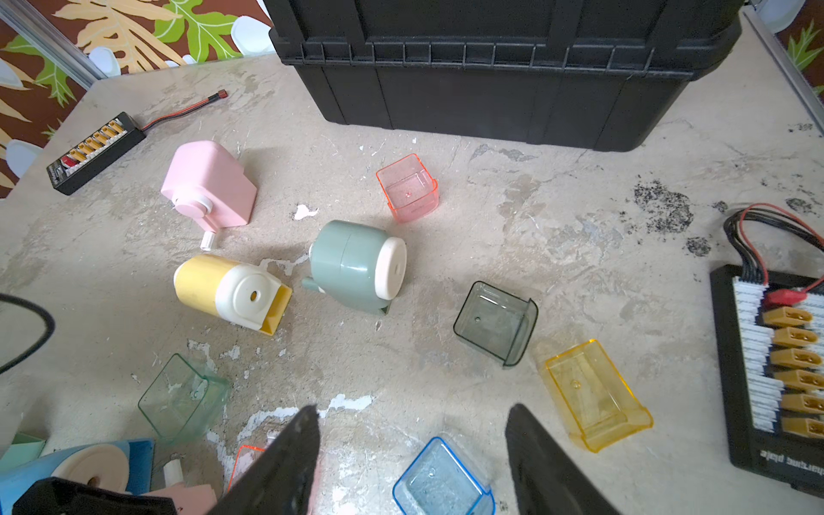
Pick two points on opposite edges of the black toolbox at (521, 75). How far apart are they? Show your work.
True span ≈ 38.3 cm
Opposite edges: (299, 75), (702, 75)
Apparent span = 702 - 299 = 403 px
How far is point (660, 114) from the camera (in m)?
0.263
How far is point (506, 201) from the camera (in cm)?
31.5
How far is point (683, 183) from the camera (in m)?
0.288
